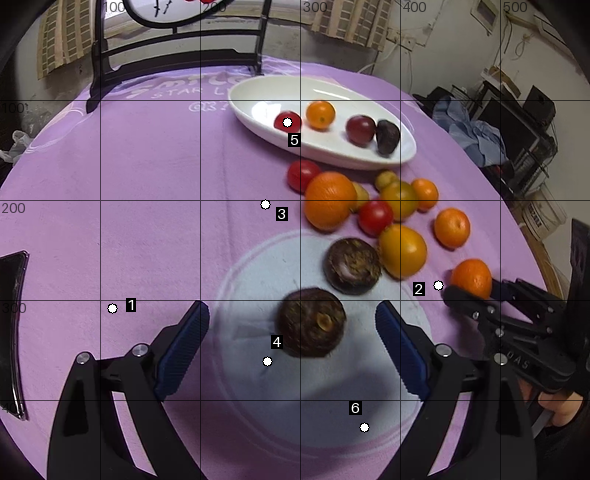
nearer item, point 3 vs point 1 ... point 1
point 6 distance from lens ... 3.9 in
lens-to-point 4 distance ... 4.6 in
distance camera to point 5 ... 8.4 in
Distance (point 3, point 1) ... 5.5 in
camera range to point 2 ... 6.7 in
